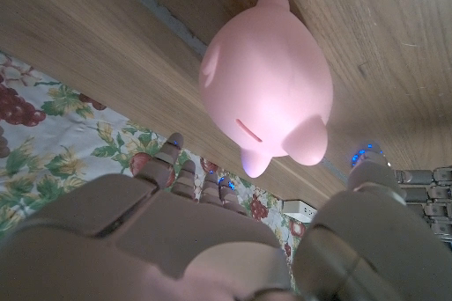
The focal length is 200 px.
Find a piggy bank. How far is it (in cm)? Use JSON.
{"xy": [266, 87], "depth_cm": 14.7}
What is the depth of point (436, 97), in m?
0.249
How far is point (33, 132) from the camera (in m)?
0.315
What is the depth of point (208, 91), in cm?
16.8
